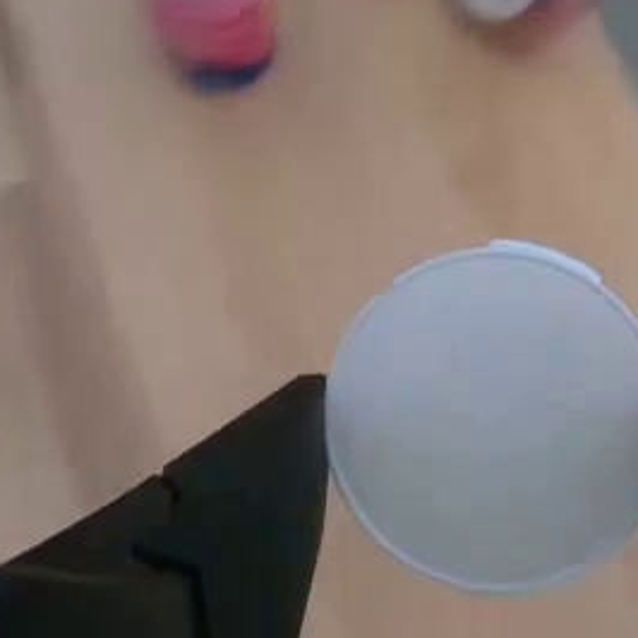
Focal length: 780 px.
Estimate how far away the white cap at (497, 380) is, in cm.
10.1
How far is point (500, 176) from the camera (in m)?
0.27
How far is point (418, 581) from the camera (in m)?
0.23
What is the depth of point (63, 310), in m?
0.38
